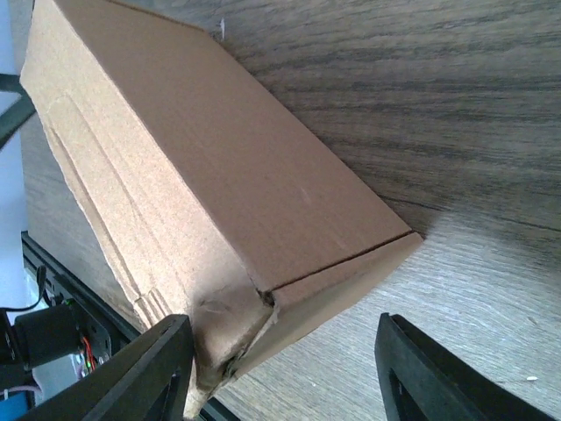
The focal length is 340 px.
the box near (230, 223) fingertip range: 3.5 cm
